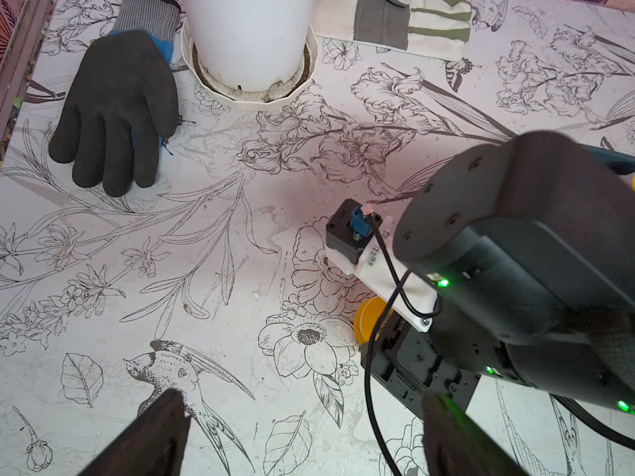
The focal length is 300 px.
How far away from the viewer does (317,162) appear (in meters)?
0.36

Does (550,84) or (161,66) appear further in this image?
(550,84)

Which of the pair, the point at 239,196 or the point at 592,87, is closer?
the point at 239,196

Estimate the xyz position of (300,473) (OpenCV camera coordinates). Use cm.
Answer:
(-1.6, 20.1, 27.4)

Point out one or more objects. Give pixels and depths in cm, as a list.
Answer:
- glove (115,114): 30.8 cm

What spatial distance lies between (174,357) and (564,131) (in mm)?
562

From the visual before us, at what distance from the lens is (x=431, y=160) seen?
386mm

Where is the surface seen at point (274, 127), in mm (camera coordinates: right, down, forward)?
(-54, -126, 363)

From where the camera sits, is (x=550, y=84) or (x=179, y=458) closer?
(x=179, y=458)

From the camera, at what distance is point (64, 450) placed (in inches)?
9.79

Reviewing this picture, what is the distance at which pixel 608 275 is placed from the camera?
0.307ft

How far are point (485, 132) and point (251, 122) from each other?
1.019 ft

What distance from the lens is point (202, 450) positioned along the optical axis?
26.6 cm

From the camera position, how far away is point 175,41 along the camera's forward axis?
1.222 feet

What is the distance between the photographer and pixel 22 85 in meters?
0.34

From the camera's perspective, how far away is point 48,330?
270 mm

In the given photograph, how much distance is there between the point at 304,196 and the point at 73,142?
24.8 centimetres

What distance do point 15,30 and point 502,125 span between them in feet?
2.21
